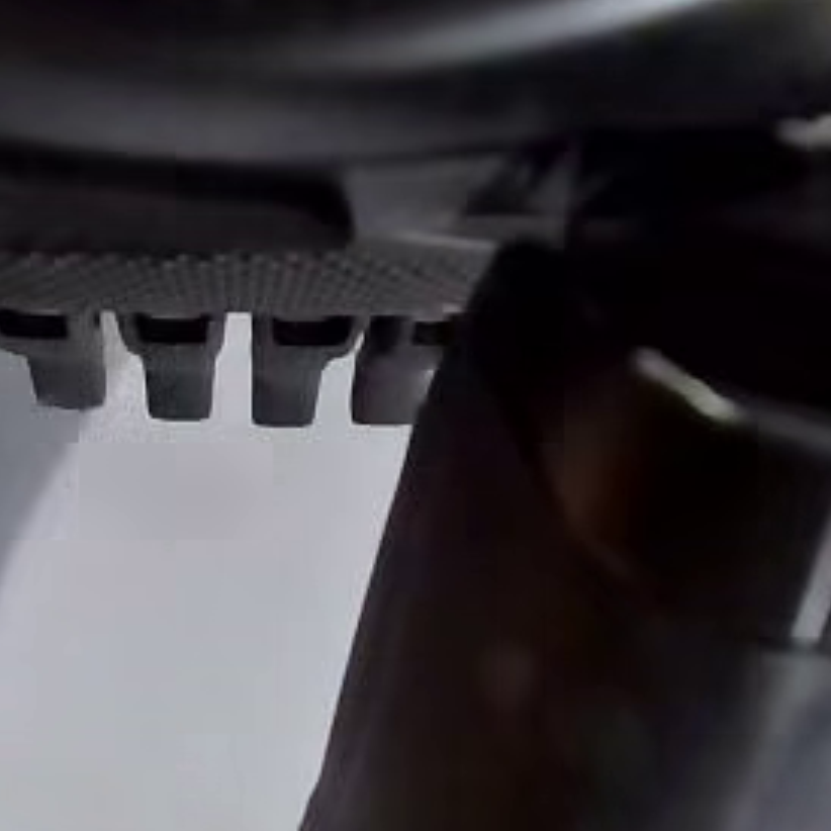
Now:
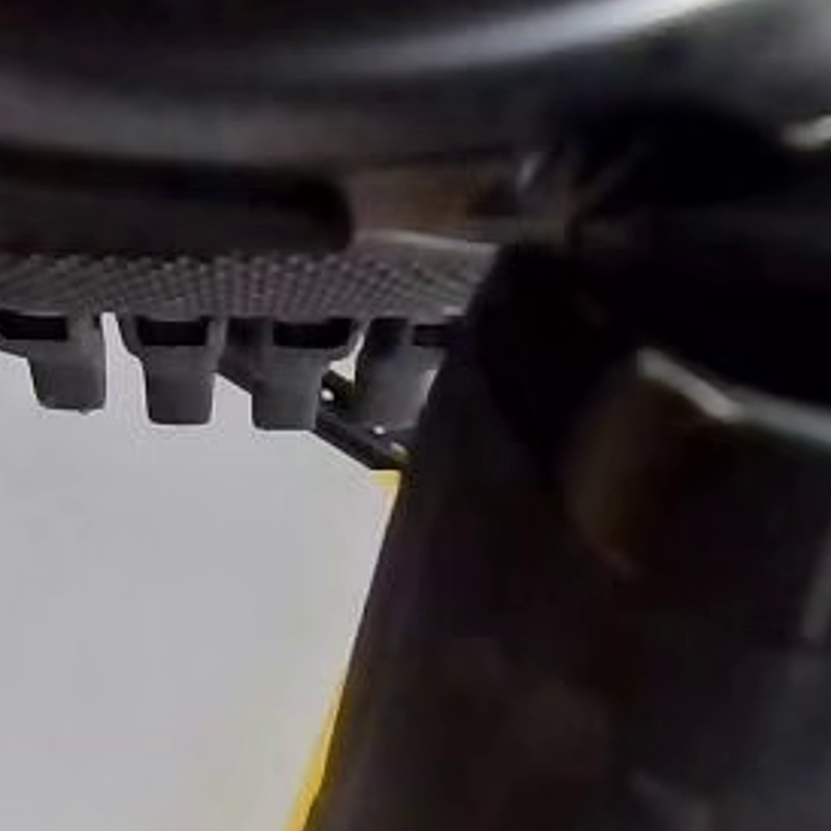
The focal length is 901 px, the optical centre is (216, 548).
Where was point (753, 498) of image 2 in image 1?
on the gripper
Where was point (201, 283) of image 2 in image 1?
on the gripper
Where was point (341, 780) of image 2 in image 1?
on the gripper
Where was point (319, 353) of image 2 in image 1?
on the gripper
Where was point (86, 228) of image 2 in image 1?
on the gripper
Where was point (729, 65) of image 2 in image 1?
on the gripper
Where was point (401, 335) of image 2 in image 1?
on the gripper
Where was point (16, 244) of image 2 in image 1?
on the gripper
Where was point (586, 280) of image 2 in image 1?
on the gripper
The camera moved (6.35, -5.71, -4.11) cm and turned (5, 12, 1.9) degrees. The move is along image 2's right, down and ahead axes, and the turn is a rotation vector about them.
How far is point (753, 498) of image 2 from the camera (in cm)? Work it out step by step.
Match in image 1: it moves with the camera, so can't triangulate
Estimated depth ~ 4.1 cm
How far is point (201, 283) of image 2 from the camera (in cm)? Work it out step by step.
Match in image 1: it moves with the camera, so can't triangulate
Estimated depth ~ 7.0 cm
